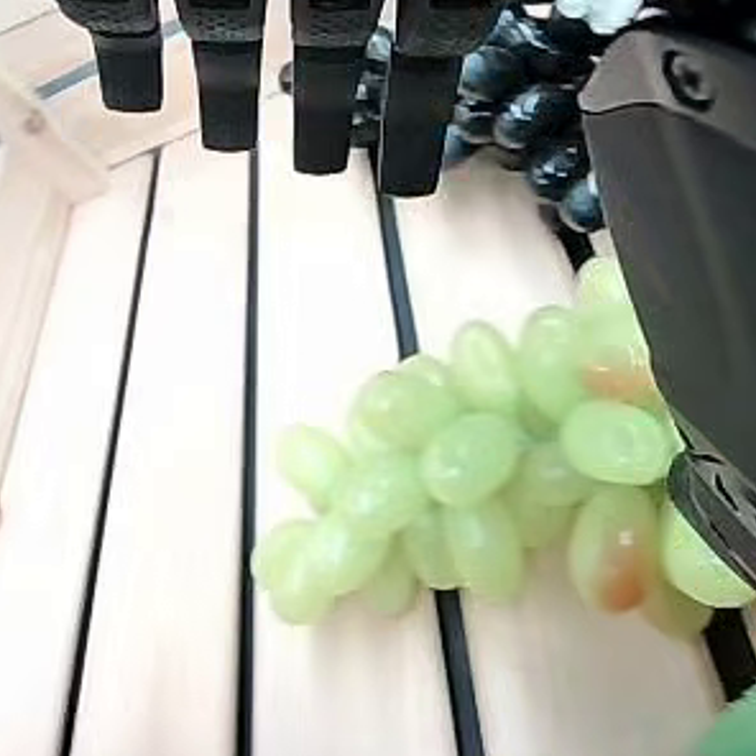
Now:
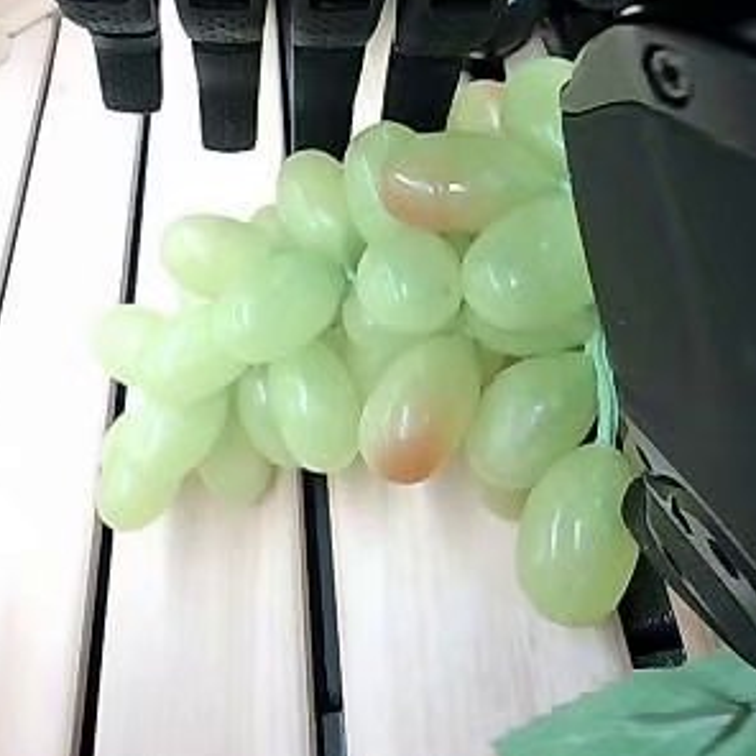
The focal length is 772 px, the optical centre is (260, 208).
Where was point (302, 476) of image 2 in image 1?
[434, 583]
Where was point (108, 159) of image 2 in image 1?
[223, 294]
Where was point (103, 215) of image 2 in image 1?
[223, 344]
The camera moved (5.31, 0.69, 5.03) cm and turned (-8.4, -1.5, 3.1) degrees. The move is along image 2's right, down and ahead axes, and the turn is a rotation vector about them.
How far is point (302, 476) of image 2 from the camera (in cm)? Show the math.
Match in image 1: (434, 583)
Lens distortion: small
Without the rotation = (434, 583) rotated by (8.4, 1.5, -3.1) degrees = (461, 444)
Disparity in x = 461 - 302 = 159 px
Pixels from centre = 461 - 260 = 201 px
Depth = (focal length * move right - pixels from centre * move ahead) / disparity = (772 * 5.31 - 201 * 5.03) / 159 = (4099.32 - 1011.03) / 159 = 3088.29 / 159 = 19.4 cm
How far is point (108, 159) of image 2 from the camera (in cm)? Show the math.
Match in image 1: (223, 294)
Lens distortion: small
Without the rotation = (223, 294) rotated by (8.4, 1.5, -3.1) degrees = (245, 182)
Disparity in x = 245 - 108 = 137 px
Pixels from centre = 245 - 260 = -15 px
Depth = (focal length * move right - pixels from centre * move ahead) / disparity = (772 * 5.31 - (-15) * 5.03) / 137 = (4099.32 - (-75.45)) / 137 = 4174.77 / 137 = 30.5 cm
